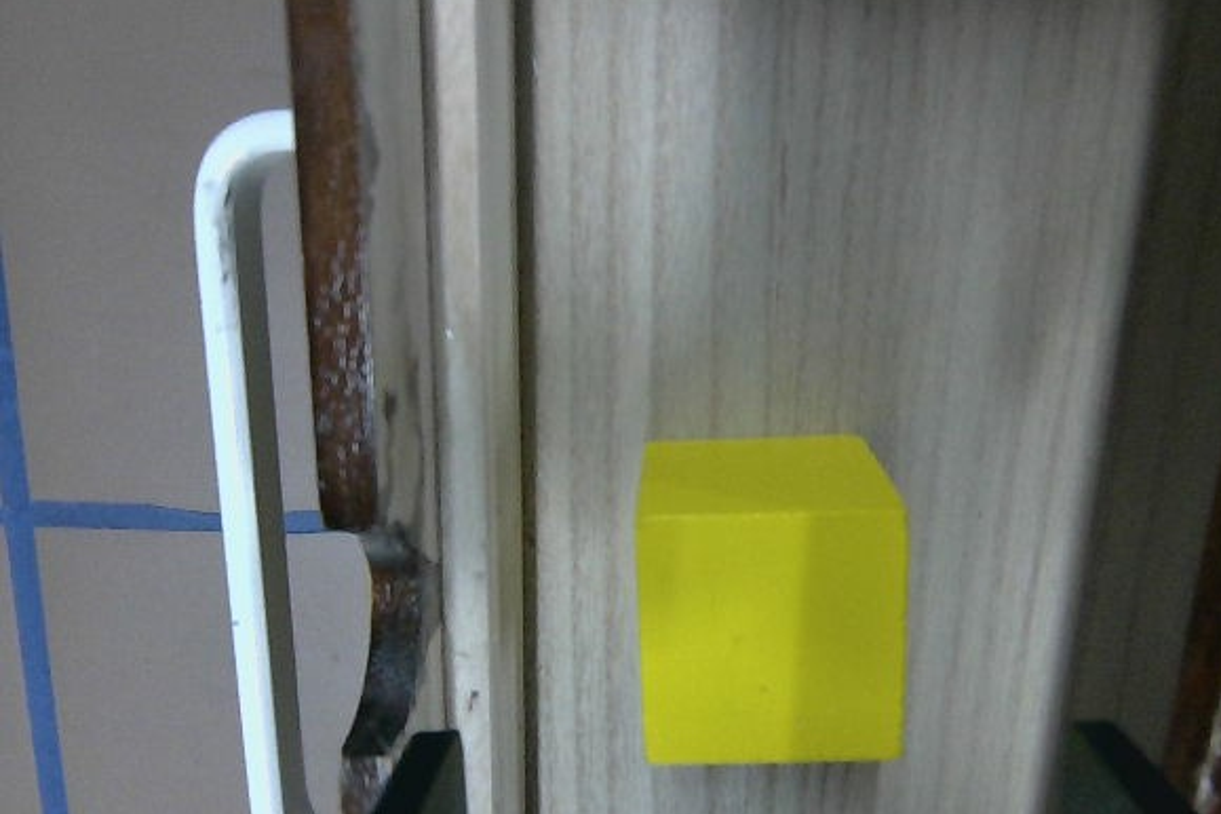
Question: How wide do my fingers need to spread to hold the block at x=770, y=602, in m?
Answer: 0.049 m

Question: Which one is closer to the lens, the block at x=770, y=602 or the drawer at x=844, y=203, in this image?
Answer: the block

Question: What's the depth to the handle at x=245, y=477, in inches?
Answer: 7.4 in

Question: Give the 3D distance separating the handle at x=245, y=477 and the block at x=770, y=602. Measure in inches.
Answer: 4.1 in

